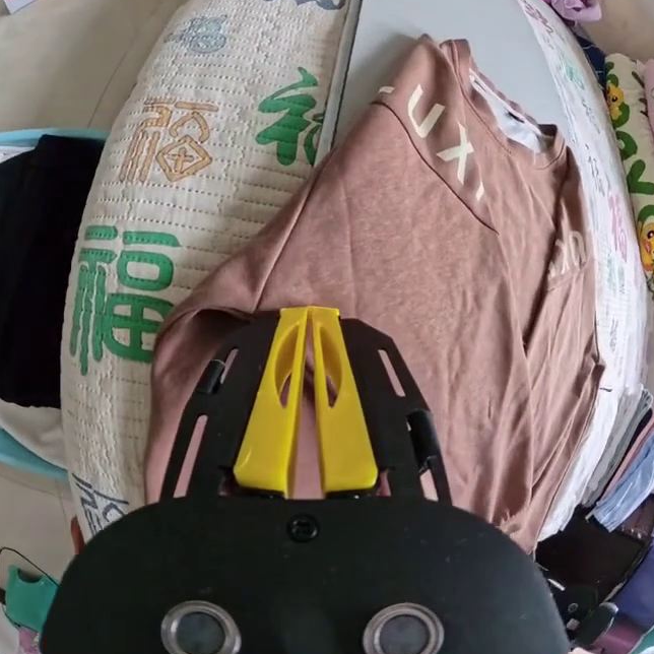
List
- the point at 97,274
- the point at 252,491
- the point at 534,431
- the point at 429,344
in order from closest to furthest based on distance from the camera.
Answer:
the point at 252,491, the point at 97,274, the point at 429,344, the point at 534,431

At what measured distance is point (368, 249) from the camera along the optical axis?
0.16m

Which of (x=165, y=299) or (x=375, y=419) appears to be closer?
(x=375, y=419)

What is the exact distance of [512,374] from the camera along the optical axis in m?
0.22

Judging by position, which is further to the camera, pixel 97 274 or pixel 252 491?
pixel 97 274

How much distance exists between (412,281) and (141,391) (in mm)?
178

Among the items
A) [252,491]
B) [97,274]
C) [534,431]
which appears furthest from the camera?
[534,431]

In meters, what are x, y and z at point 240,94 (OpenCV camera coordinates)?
(-0.058, -0.158, 0.148)

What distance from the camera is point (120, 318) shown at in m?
0.14

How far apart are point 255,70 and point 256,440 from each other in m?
0.23

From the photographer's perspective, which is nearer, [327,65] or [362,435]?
[362,435]

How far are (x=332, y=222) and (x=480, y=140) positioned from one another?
18.4cm

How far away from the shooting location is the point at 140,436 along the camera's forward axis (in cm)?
14.1

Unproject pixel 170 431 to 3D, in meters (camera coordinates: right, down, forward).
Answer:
(-0.082, 0.056, 0.132)

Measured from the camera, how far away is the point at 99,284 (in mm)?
134

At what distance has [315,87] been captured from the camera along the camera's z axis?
16.2cm

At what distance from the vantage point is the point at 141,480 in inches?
5.53

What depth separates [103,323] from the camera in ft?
0.44

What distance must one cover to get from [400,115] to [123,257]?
19.3cm

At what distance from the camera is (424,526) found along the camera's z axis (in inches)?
1.93

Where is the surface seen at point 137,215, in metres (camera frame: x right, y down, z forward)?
(-0.111, -0.064, 0.135)

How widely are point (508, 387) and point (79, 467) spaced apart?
1.110ft

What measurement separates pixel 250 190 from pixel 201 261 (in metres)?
0.05
